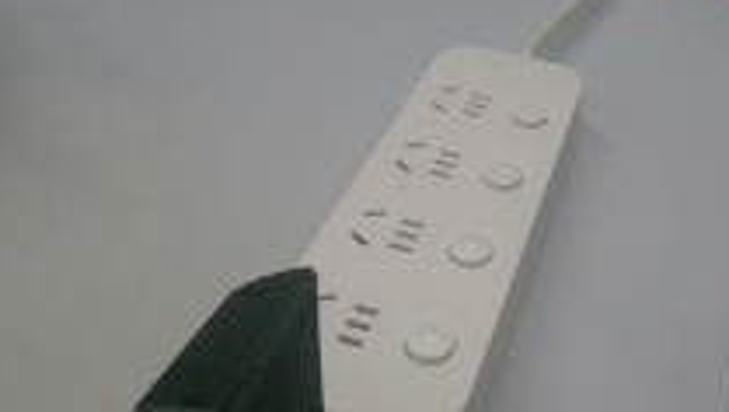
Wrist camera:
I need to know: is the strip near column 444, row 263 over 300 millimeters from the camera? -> No.
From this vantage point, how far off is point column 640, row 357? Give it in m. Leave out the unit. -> 0.250
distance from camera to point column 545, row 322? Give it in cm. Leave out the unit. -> 26.4
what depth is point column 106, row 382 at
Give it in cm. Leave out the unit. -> 25.2
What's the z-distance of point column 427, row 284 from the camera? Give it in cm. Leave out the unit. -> 23.8
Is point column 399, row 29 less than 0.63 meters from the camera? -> Yes.
